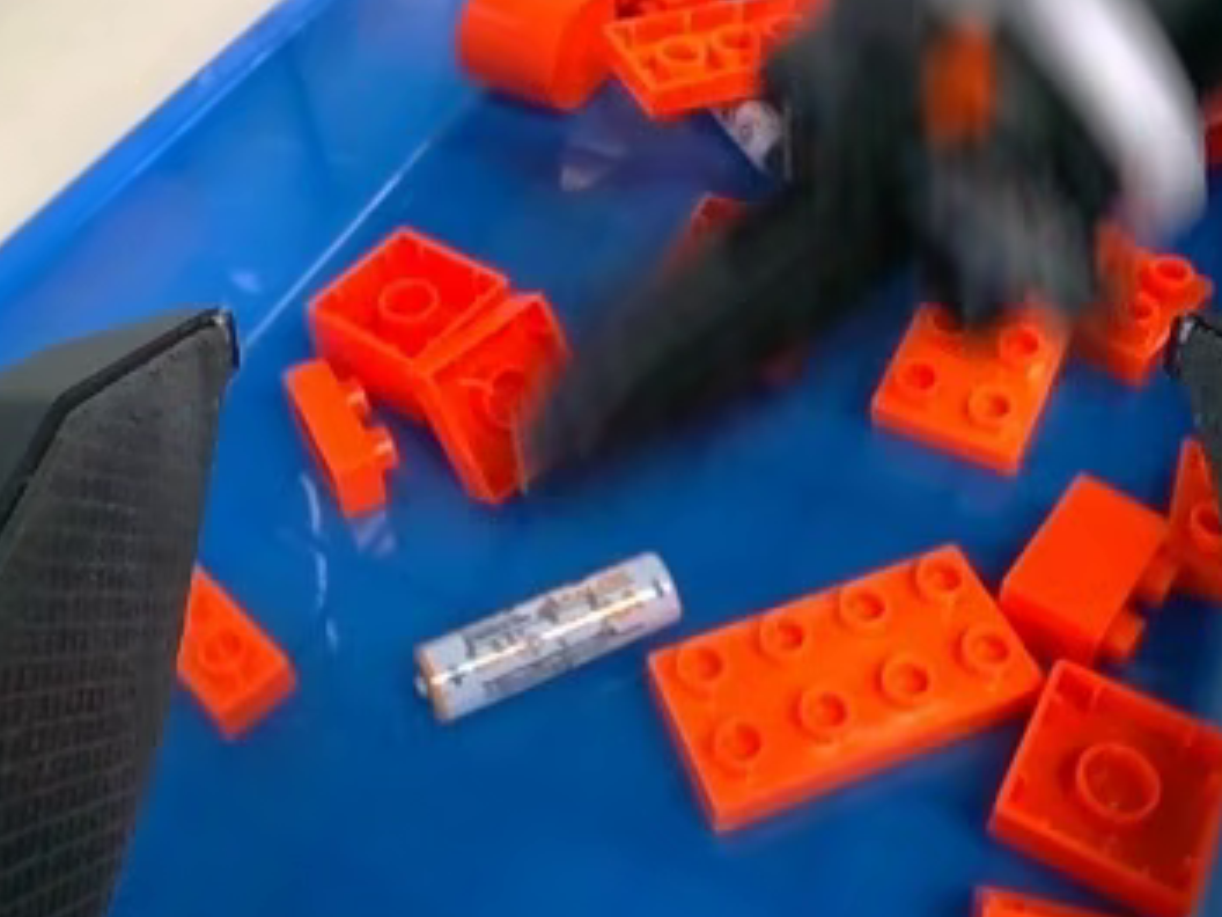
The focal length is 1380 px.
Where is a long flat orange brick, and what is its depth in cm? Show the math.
Position in the image: (855, 682)
Edges: (680, 746), (1004, 622)
Apparent size = sqrt((1004 - 680)^2 + (746 - 622)^2) = 347 px
True size ≈ 5.7 cm
Distance = focal length * true size / apparent size = 1380 * 5.7 / 347 = 22.7 cm
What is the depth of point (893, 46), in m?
0.227
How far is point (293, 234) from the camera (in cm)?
30.4
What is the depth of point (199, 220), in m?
0.275
